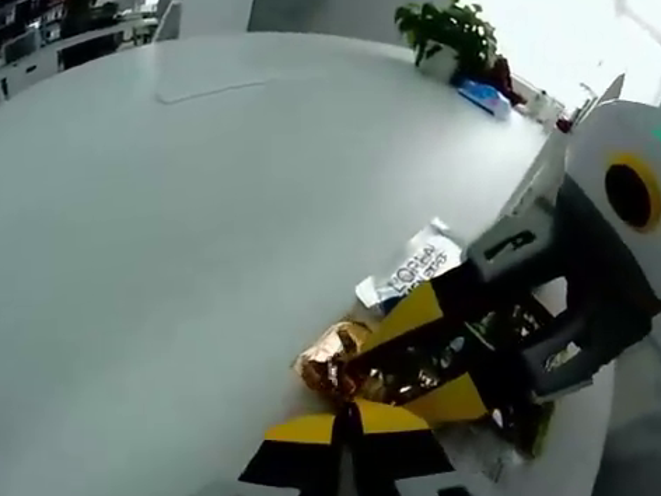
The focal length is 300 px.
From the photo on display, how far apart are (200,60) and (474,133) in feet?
1.777

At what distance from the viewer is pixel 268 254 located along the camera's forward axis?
0.585 ft

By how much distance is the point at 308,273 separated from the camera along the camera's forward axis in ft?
0.573

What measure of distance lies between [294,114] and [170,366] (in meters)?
0.304

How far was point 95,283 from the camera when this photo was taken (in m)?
0.135

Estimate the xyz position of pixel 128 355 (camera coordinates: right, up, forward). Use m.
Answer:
(-0.102, -0.051, 0.116)

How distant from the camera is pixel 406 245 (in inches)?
8.17

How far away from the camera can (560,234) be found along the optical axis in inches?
4.24

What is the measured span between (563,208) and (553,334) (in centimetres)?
6.1

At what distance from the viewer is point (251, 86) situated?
38.3 cm

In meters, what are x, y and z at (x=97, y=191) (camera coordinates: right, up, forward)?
(-0.190, 0.050, 0.184)

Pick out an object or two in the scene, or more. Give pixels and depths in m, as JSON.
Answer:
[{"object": "white sachet", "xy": [409, 268], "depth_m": 0.191}]

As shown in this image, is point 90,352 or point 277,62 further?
point 277,62

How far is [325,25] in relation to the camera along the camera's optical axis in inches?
90.30

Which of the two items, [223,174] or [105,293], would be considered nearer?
[105,293]

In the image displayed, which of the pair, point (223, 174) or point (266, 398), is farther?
point (223, 174)

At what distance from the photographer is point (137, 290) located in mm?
140

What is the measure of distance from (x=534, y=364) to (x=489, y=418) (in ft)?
0.205
